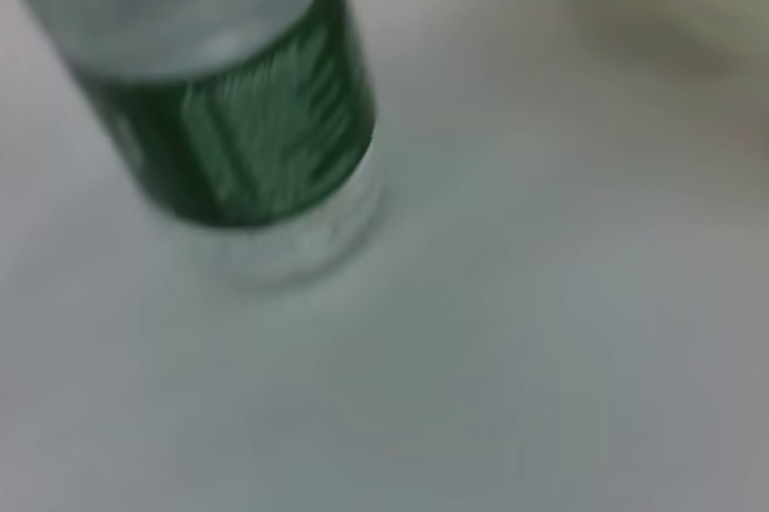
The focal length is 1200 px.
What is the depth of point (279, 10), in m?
0.22
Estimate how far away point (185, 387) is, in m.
0.28
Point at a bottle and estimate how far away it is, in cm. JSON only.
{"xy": [191, 0], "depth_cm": 21.1}
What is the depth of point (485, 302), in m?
0.28
